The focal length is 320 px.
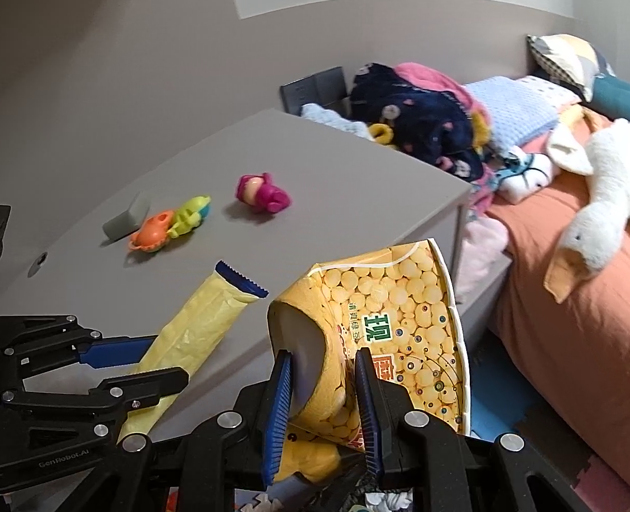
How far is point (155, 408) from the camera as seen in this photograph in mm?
149

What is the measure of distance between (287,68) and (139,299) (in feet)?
1.869

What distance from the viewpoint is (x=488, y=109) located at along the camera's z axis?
2.283 feet

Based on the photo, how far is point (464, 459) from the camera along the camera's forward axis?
59mm

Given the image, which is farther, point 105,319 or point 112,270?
point 112,270

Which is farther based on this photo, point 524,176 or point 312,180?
point 524,176

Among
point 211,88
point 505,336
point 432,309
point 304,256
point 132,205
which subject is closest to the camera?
point 432,309

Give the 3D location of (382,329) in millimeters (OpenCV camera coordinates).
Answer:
(29, 31, 130)

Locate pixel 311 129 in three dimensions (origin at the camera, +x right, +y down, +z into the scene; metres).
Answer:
(-0.007, -0.213, 0.504)

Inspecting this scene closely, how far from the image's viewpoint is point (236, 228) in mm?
352

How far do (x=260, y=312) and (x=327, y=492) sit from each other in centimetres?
55.5

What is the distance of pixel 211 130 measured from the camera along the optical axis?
603 millimetres

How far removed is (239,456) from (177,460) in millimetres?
17

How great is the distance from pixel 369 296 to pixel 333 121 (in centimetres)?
61.1

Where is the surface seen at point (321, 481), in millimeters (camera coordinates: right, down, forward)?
(13, 625, 721)

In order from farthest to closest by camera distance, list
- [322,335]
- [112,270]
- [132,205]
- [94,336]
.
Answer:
[132,205]
[112,270]
[94,336]
[322,335]

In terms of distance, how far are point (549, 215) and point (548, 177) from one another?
5.37 inches

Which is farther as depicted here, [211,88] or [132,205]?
[211,88]

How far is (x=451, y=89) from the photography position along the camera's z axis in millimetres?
591

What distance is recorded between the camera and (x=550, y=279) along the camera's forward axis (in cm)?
50.3

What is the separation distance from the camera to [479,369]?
0.859m

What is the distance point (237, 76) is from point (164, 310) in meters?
0.508

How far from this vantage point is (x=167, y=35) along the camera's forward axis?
43.6 centimetres
